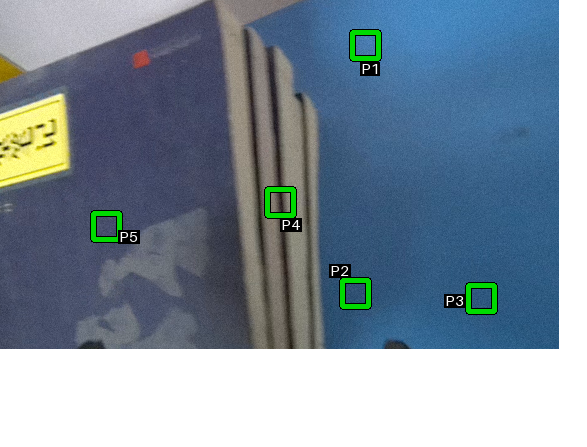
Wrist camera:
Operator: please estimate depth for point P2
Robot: 6.6 inches
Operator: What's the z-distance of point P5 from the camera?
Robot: 5.7 inches
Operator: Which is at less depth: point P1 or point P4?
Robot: Point P4
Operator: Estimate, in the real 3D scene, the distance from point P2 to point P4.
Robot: 1.8 inches
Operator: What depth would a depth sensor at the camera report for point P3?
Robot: 6.0 inches
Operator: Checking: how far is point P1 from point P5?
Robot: 5.6 inches
